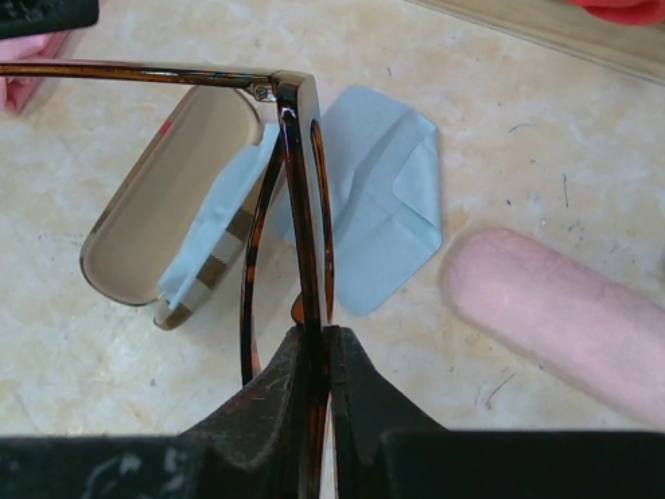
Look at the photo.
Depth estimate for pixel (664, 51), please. Around 14 in.
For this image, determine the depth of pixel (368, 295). It's roughly 13 in from the lens.
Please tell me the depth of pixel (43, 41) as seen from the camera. The camera is 16 in from pixel (43, 41).
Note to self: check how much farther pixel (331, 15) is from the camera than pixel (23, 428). Close to 3 in.
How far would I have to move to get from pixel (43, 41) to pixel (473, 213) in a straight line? I get 14 in.
